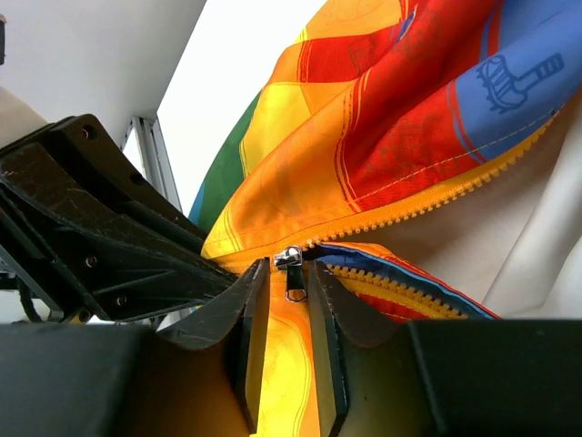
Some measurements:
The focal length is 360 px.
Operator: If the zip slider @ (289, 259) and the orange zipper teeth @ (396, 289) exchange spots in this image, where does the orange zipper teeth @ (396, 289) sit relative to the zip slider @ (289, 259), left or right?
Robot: Left.
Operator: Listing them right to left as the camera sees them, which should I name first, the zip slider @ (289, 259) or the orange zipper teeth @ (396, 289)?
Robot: The orange zipper teeth.
